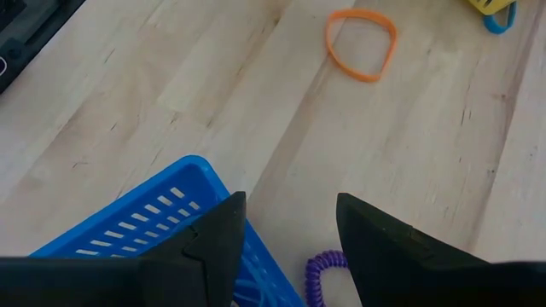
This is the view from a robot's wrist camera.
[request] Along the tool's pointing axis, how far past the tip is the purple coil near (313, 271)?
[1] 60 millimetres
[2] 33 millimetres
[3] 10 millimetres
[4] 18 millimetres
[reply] [2] 33 millimetres
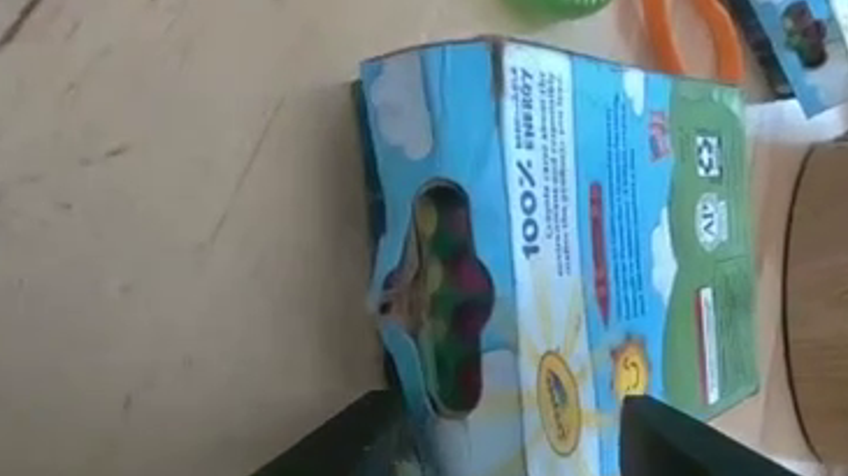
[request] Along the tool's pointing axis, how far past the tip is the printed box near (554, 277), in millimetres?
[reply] 11 millimetres
